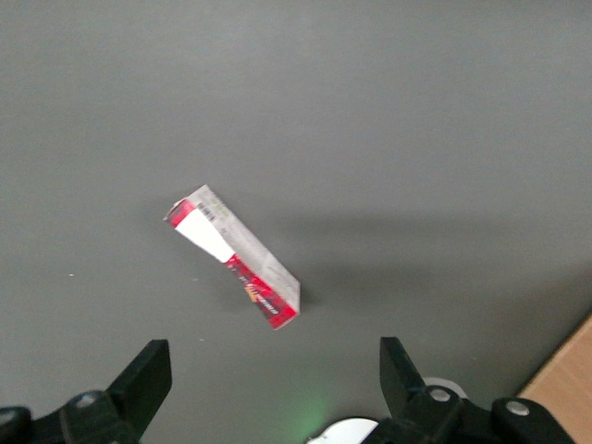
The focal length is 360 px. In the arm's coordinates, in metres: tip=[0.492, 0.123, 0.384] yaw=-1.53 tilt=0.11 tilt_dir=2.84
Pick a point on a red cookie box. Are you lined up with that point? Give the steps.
Red cookie box: at (236, 259)
Spot straight below the gripper: (298, 193)
Offset right in the picture: about -0.076 m
Offset up in the picture: about -0.066 m
Picture right, in the arm's axes = (cos(yaw), sin(yaw)) = (cos(-1.53), sin(-1.53)) = (0.041, -0.999)
Picture up, in the arm's axes = (-sin(yaw), cos(yaw)) = (0.999, 0.041)
Move = offset right * picture right + offset up * picture up = -0.076 * (0.041, -0.999) + (-0.066) * (0.999, 0.041) = (-0.069, 0.073) m
Goal = tip + move = (0.492, 0.123) + (-0.069, 0.073) = (0.423, 0.196) m
Distance to move = sqrt((-0.069)^2 + 0.073^2) = 0.100 m
Lined up (within 0.02 m)? 0.100 >= 0.02, so no
